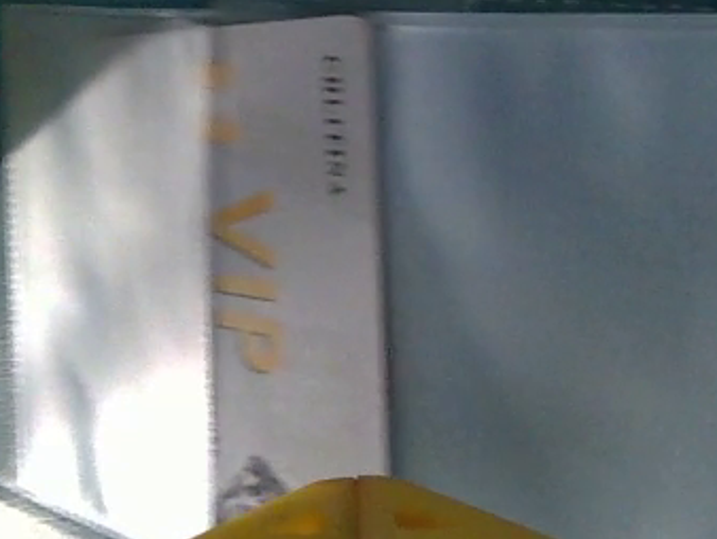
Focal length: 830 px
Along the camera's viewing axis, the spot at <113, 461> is 15.3 cm out.
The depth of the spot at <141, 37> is 12.7 cm.
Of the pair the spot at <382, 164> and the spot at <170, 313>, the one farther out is the spot at <170, 313>.
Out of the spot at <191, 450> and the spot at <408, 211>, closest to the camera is the spot at <408, 211>.
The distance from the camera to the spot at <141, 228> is 13.4 cm.
